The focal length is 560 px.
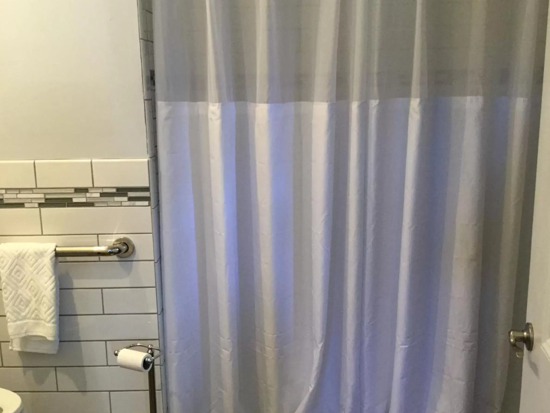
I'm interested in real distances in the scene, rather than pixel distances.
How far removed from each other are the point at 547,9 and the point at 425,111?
495mm

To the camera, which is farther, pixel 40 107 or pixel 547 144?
pixel 40 107

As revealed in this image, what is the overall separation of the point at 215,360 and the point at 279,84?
1.04 metres

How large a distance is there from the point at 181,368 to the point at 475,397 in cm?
113

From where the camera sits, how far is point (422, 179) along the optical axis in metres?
1.93

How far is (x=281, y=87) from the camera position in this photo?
1933 mm

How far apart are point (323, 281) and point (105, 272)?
76 cm

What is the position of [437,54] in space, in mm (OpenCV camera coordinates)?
(541, -507, 1907)

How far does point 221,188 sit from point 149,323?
540 mm

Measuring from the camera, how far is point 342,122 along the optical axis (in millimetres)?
1961

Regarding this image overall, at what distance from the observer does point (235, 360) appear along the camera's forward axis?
82.2 inches

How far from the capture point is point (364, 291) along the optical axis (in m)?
2.05

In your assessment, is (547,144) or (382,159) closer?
(547,144)

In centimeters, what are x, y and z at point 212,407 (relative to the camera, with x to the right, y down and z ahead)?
(-24, 78, 216)

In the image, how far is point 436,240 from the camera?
2038 mm

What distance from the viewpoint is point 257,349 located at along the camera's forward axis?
214 centimetres

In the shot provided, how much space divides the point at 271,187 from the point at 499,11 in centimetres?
93

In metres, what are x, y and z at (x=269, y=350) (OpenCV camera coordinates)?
(-0.02, 0.54, 2.10)

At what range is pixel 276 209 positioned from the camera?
2.01m

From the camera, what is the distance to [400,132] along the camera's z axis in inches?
77.0
